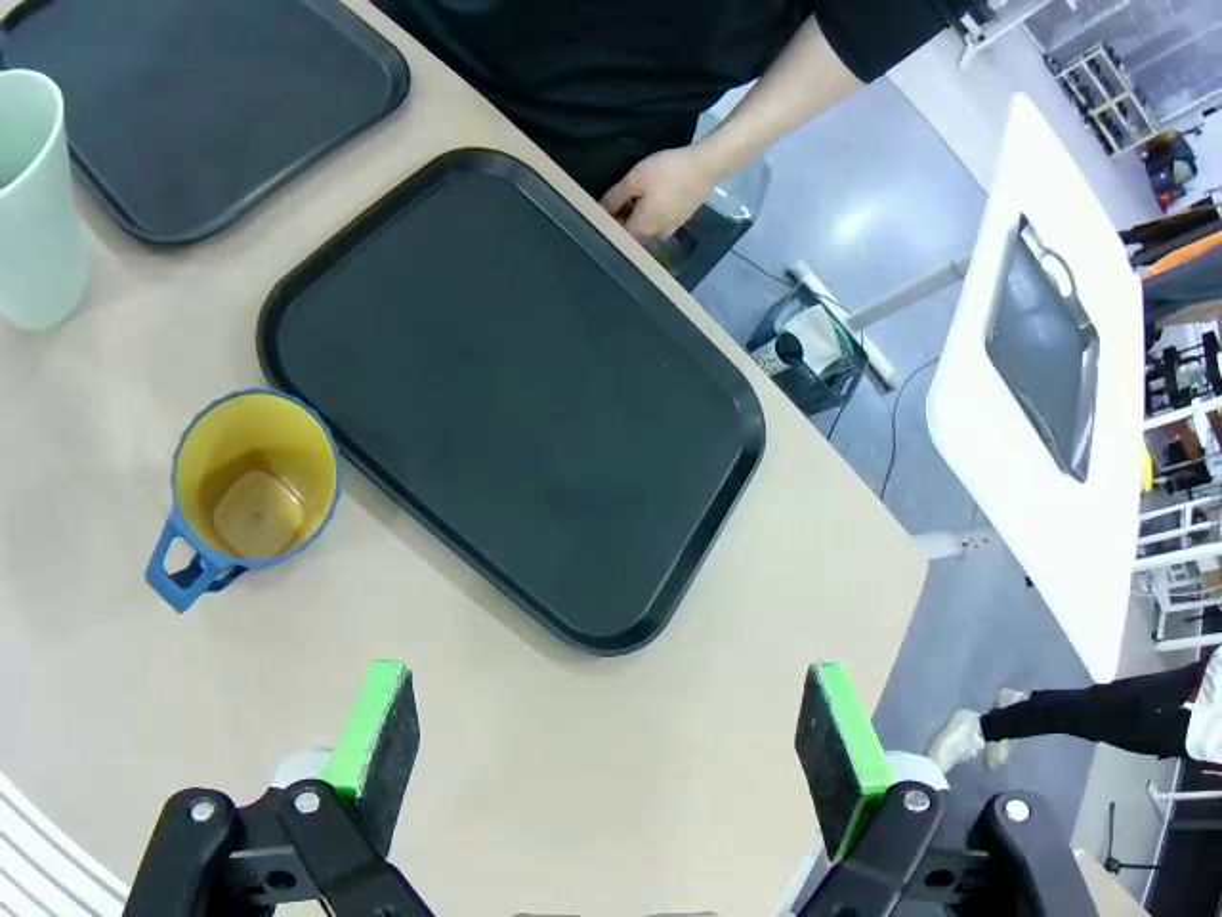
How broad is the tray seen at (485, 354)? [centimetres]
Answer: I'd say 34.4cm.
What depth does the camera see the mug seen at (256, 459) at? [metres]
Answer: Depth: 0.354m.
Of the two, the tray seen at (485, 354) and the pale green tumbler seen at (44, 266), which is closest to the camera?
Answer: The nearer one is the pale green tumbler.
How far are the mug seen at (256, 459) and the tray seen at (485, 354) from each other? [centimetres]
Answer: My estimate is 17.4cm.
